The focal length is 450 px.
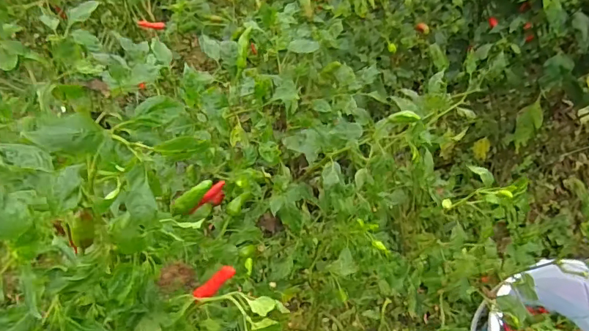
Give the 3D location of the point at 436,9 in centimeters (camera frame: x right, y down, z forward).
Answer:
(23.2, -25.5, 72.6)

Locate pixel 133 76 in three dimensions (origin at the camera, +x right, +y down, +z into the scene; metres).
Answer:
(-0.120, -0.066, 0.332)

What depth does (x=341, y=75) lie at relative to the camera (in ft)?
1.49

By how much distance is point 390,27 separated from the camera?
2.371ft

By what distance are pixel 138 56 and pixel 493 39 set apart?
0.63 meters

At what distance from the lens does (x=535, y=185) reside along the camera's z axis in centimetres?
133.5

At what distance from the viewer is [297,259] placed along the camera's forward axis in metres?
0.55

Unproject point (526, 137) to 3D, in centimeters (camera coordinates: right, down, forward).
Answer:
(47.5, -5.8, 91.5)

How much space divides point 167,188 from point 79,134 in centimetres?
23.0

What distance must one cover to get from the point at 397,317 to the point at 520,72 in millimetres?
553

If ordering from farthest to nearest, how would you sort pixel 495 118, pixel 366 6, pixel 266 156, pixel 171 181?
1. pixel 495 118
2. pixel 366 6
3. pixel 171 181
4. pixel 266 156

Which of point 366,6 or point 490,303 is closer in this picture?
point 490,303

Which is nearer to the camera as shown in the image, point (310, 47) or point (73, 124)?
point (73, 124)

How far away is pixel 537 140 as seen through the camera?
1.34 meters

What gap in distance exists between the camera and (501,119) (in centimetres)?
104.8

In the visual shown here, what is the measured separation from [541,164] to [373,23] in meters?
0.91

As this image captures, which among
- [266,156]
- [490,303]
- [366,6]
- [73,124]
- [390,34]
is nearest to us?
[73,124]

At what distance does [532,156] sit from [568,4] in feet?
2.44

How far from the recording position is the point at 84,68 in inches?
12.73

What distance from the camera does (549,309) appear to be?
111.8cm

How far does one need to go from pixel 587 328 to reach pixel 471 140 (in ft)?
1.66

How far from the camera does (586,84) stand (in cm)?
155.2

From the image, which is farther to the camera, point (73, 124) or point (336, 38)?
point (336, 38)
